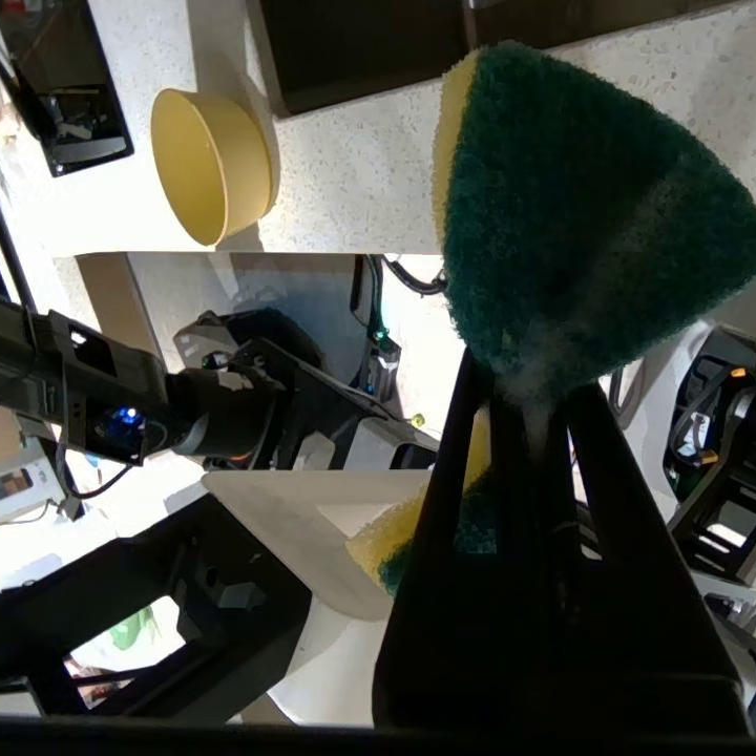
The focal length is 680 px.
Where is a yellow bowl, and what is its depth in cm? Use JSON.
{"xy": [191, 164], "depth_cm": 55.9}
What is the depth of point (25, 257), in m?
1.226
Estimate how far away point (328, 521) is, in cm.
35.5
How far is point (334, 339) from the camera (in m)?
2.165
